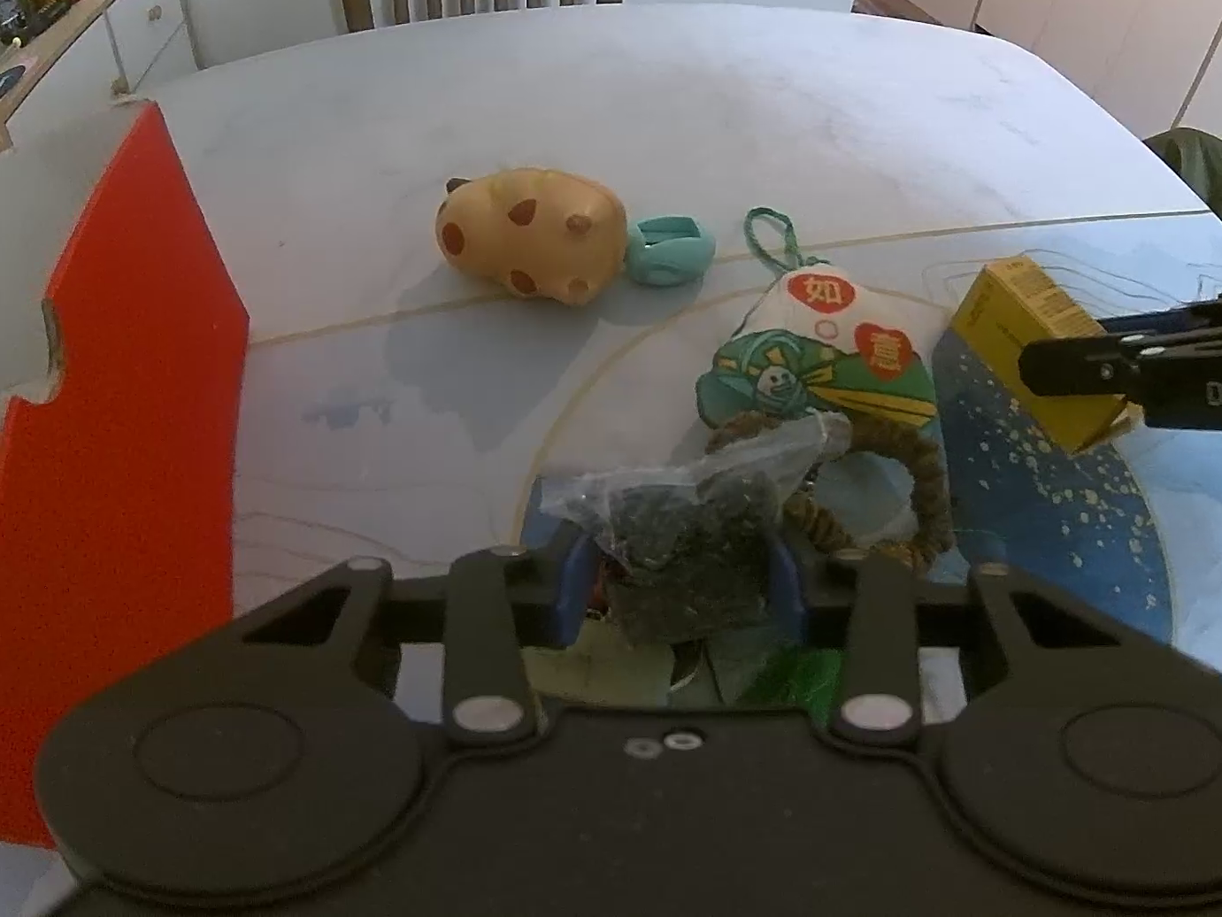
Do you know how wide the spotted toy is?
a: 3.0 inches
b: 1.9 inches
=> b
distance from camera to the cloth pouch?
a: 3.6 inches
b: 11.9 inches
c: 5.3 inches
d: 8.0 inches
=> d
The table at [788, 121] — depth?
a: 14.3 inches
b: 24.5 inches
c: 4.9 inches
d: 8.4 inches
=> a
i need the depth for the red box
a: 7.7 inches
b: 12.3 inches
c: 4.9 inches
d: 3.1 inches
=> c
